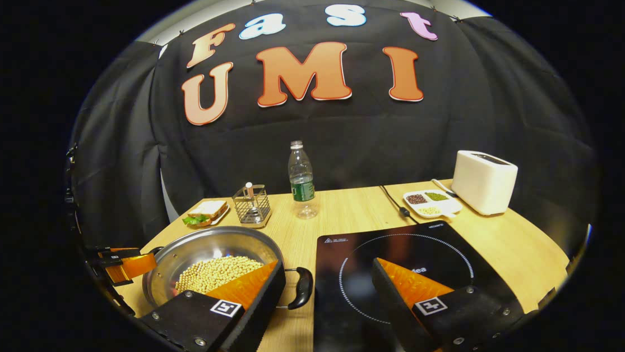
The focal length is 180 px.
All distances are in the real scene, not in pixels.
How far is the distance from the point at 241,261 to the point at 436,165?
827 millimetres

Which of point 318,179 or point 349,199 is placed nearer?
point 349,199

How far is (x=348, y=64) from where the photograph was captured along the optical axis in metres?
0.55

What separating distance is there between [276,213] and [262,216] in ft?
0.24

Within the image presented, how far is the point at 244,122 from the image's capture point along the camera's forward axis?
0.64 m

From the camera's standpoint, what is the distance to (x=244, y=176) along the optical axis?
2.362 feet

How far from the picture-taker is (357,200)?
553 millimetres

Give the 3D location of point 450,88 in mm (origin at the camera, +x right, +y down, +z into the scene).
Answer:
(610, -470, 530)

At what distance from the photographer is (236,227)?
33.5 cm

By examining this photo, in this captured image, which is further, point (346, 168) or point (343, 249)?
point (346, 168)

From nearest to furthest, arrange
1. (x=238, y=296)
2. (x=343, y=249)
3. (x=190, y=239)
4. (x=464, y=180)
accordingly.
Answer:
(x=238, y=296)
(x=343, y=249)
(x=190, y=239)
(x=464, y=180)

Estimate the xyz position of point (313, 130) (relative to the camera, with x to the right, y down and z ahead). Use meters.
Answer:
(0.000, -0.192, 0.649)

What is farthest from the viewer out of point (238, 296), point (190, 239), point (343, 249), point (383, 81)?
point (383, 81)

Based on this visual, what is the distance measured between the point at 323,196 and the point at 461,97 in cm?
82.5

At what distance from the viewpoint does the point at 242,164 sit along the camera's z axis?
2.306ft

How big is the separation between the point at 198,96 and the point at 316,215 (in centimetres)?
74.8

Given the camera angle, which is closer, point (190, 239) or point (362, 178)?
point (190, 239)

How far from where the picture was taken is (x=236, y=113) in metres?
0.63

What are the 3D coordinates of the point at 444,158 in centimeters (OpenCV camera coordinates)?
(59.2, -10.0, 64.7)

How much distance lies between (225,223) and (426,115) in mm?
870

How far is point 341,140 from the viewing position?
0.66 m

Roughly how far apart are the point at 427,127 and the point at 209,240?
0.85 metres

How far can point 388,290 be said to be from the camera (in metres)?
0.09
